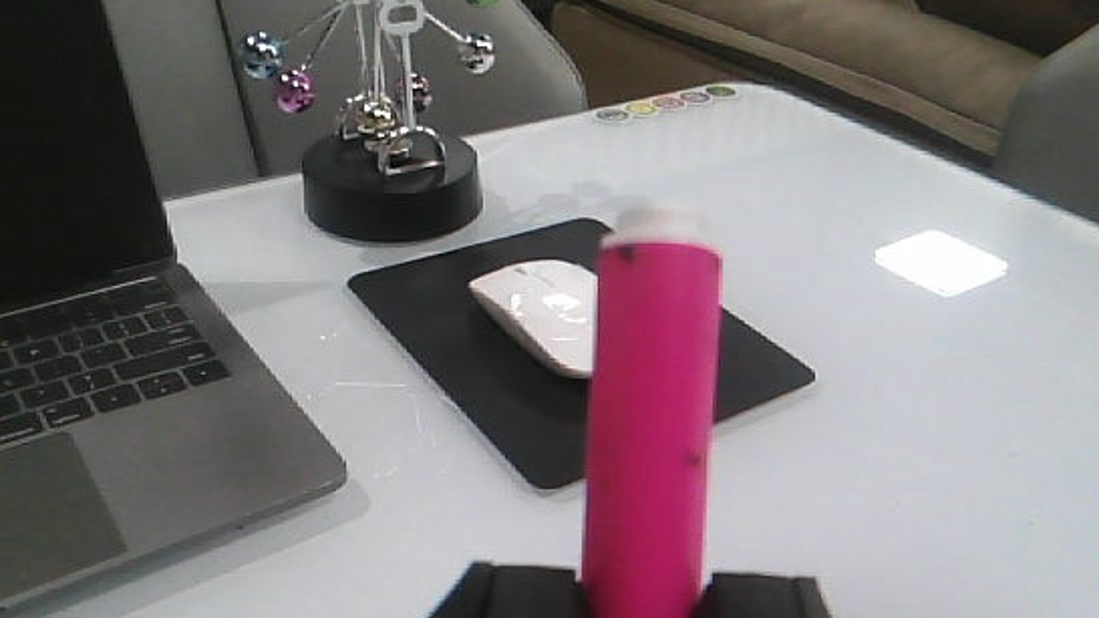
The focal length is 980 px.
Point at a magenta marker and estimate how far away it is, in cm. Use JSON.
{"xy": [657, 264], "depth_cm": 10.6}
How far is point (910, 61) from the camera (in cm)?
119.0
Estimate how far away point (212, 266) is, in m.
0.54
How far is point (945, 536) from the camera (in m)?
0.41
